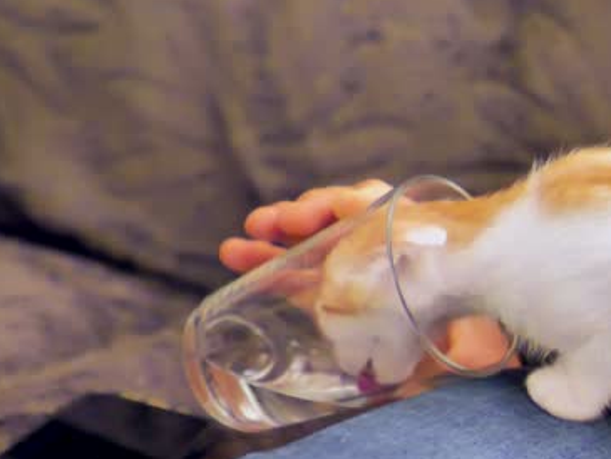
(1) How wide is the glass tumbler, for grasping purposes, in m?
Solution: around 0.066 meters
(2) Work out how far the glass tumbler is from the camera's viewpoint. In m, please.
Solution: around 0.612 meters
